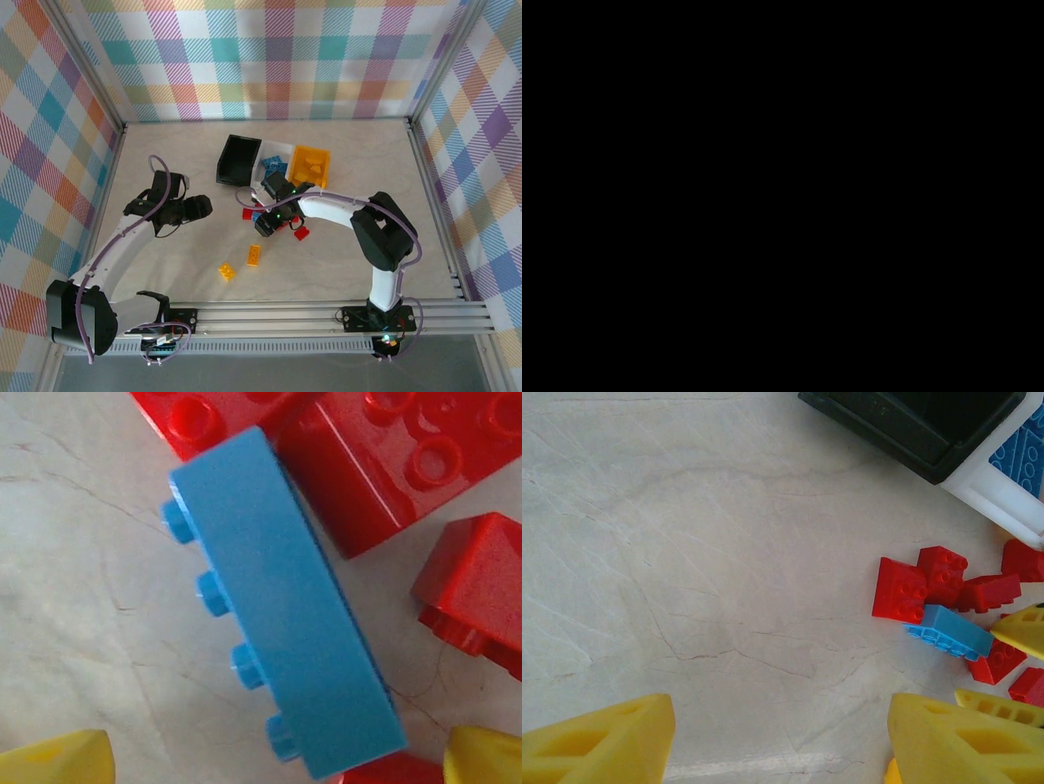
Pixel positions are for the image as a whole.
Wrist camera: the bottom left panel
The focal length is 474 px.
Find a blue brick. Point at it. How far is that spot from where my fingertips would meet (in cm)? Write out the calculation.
Where the fingertips would meet: at (277, 753), depth ≈ 9.3 cm
Blue brick: at (281, 604), depth ≈ 8.5 cm
Ahead = object depth - fingertip depth = 8.5 - 9.3 = -0.8 cm
Right of the fingertips ≈ 0.1 cm
Down from the fingertips ≈ -3.0 cm
Total distance = sqrt(ahead^2 + right^2 + down^2) = sqrt((-0.8)^2 + 0.1^2 + (-3.0)^2) = 3.1 cm
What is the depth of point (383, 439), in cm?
9.0
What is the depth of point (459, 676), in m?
0.112
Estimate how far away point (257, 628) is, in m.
0.085
